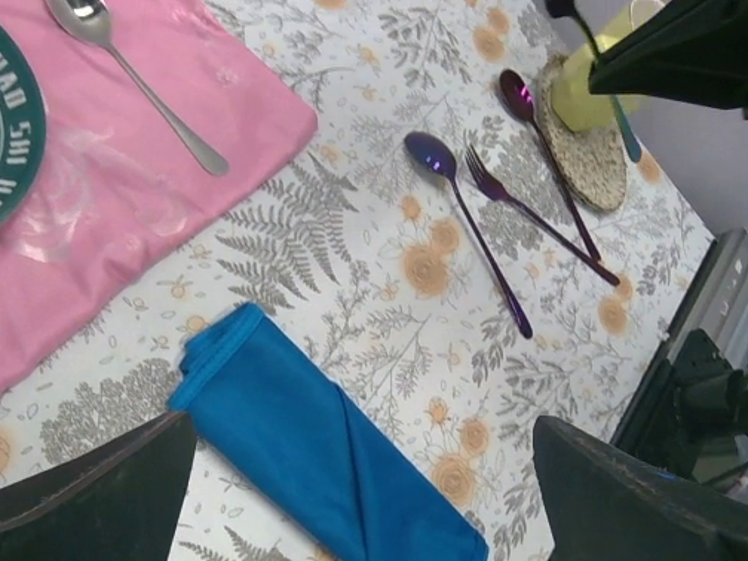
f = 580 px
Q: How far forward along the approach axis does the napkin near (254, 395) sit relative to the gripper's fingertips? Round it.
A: It's 0.13 m.
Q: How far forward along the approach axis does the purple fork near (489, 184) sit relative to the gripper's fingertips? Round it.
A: It's 0.38 m.
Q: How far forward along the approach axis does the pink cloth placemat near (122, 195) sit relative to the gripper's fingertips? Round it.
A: It's 0.23 m.
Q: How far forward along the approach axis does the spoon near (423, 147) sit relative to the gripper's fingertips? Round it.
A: It's 0.38 m.
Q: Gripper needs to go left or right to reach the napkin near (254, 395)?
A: Left.
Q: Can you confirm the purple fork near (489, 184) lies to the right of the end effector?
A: yes
